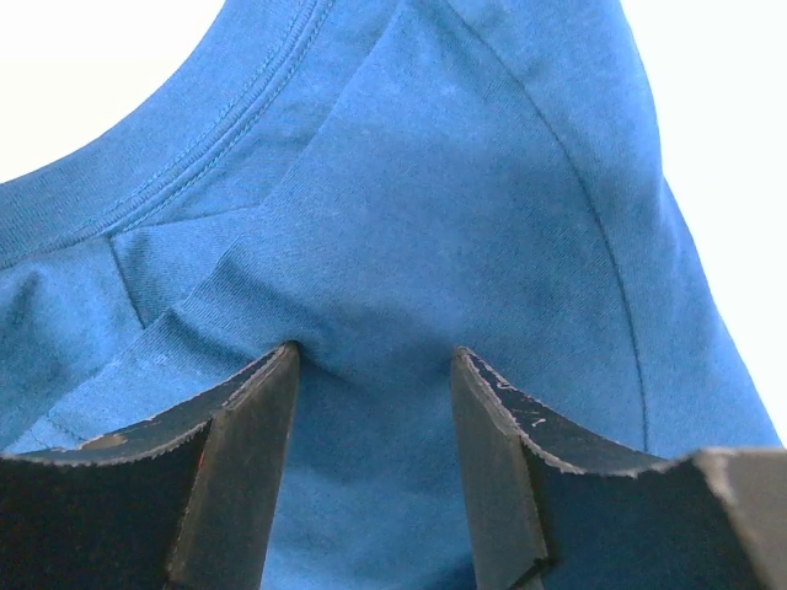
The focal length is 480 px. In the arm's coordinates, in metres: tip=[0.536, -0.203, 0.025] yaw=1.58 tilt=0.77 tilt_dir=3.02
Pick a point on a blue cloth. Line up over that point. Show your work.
Blue cloth: pixel (384, 184)
Going straight down, the gripper lands at: (372, 355)
Gap right in the image ≈ 0.003 m
Gap up in the image ≈ 0.051 m
Image right, in the arm's axes = (cos(yaw), sin(yaw)) = (cos(1.58), sin(1.58)) = (-0.009, 1.000)
Image up, in the arm's axes = (-sin(yaw), cos(yaw)) = (-1.000, -0.009)
Move = gap right * image right + gap up * image up = 0.003 * (-0.009, 1.000) + 0.051 * (-1.000, -0.009) = (-0.051, 0.003) m
New position = tip + move = (0.536, -0.203) + (-0.051, 0.003) = (0.485, -0.200) m
Length of the move = sqrt((-0.051)^2 + 0.003^2) = 0.051 m
Lined up before moving (within 0.02 m)? 0.051 >= 0.02, so no
